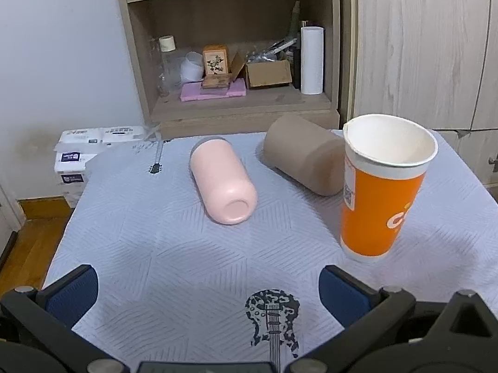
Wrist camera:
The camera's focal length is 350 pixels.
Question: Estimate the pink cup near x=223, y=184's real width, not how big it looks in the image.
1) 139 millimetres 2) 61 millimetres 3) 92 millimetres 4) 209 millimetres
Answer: 2) 61 millimetres

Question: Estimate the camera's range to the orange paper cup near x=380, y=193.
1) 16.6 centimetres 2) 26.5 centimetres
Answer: 2) 26.5 centimetres

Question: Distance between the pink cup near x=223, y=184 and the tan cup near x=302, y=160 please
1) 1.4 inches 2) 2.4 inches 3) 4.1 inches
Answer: 3) 4.1 inches

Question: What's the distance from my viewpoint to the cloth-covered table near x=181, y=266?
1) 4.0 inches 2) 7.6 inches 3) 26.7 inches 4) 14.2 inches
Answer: 4) 14.2 inches

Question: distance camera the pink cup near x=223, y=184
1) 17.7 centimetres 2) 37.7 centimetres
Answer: 2) 37.7 centimetres

